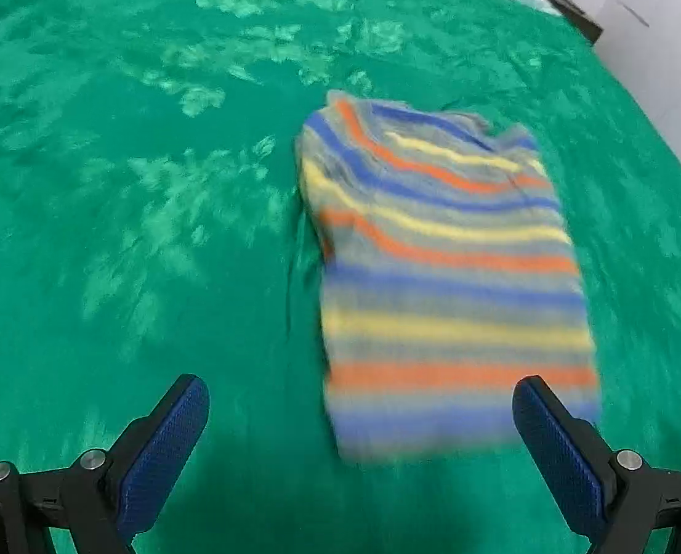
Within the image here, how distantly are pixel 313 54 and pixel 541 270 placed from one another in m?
0.275

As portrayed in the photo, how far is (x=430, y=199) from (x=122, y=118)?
231mm

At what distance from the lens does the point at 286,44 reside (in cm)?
31.3

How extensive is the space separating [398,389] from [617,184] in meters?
0.361

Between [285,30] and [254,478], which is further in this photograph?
[285,30]

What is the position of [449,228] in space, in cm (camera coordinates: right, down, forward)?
(6.7, -3.0, 22.5)

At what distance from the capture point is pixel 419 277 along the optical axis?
0.673 feet

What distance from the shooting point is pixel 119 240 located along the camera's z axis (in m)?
0.186

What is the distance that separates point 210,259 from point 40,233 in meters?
0.115

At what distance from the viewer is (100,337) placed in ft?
0.523

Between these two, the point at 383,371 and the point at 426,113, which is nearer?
the point at 383,371

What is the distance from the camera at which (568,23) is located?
2.349 feet

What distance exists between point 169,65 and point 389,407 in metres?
0.314

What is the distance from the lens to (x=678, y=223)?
1.100 ft

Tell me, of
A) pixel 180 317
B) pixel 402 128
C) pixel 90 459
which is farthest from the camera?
pixel 402 128

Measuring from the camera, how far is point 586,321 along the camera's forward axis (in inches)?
8.52

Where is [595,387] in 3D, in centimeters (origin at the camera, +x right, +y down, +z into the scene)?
(16.8, 7.5, 20.1)

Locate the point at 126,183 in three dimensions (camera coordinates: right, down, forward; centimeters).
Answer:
(-13.4, -5.7, 20.3)

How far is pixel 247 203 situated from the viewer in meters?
0.216

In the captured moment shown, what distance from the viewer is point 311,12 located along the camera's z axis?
0.364 metres

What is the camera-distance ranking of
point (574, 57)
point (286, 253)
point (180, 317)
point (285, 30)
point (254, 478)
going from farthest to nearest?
point (574, 57)
point (285, 30)
point (286, 253)
point (180, 317)
point (254, 478)

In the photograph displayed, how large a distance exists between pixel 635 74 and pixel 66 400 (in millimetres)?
1999

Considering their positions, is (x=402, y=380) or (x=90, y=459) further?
(x=402, y=380)
